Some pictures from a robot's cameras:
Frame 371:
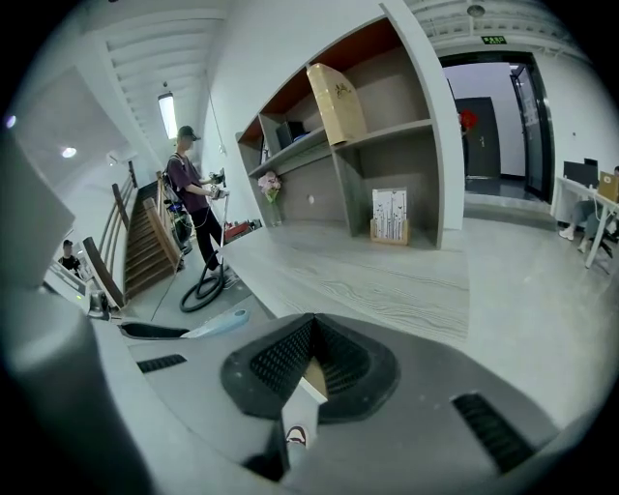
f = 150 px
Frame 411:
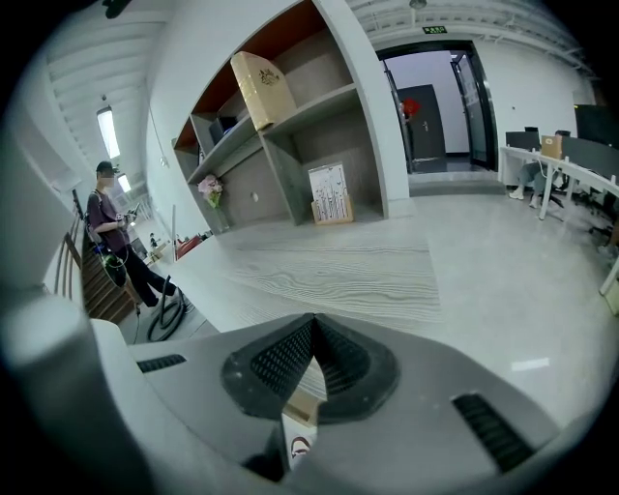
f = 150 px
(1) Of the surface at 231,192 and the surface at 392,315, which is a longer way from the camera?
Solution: The surface at 231,192.
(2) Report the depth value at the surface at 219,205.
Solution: 688 millimetres.
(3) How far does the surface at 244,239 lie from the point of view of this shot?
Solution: 493 millimetres.
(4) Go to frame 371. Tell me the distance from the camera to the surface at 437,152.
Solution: 200 millimetres.
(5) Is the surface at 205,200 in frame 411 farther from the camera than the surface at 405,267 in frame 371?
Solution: Yes.
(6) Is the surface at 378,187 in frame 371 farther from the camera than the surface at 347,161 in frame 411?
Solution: Yes.
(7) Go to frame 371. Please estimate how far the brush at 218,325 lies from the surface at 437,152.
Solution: 457 millimetres.
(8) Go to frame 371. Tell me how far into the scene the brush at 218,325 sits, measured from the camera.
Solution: 154 millimetres.
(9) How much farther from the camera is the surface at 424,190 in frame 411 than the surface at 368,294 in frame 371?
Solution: 1858 millimetres.
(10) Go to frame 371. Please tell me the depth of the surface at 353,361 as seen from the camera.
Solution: 66 millimetres.
